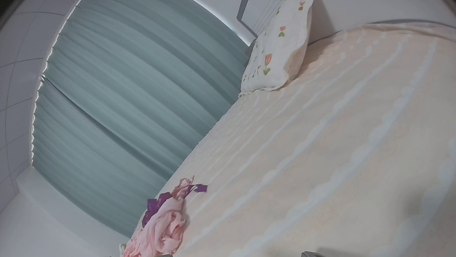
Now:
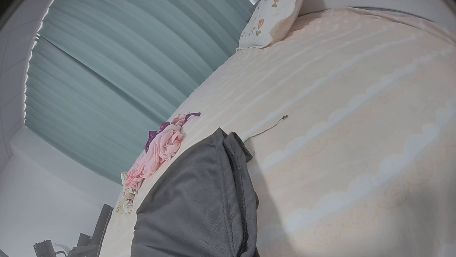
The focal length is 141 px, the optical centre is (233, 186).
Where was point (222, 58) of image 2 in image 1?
[225, 107]
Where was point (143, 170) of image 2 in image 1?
[140, 254]
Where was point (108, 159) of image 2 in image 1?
[113, 210]
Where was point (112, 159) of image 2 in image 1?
[118, 211]
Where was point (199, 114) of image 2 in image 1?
[205, 188]
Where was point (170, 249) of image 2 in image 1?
out of view
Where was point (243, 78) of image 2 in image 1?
[265, 136]
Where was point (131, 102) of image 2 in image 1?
[135, 155]
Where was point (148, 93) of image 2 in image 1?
[151, 146]
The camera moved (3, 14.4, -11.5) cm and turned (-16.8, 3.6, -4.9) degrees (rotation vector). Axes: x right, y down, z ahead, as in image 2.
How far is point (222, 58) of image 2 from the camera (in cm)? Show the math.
In image 1: (225, 107)
Lens distortion: too large to triangulate
Estimated depth ≈ 110.2 cm
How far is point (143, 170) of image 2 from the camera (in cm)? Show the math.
In image 1: (140, 254)
Lens distortion: too large to triangulate
Estimated depth ≈ 56.8 cm
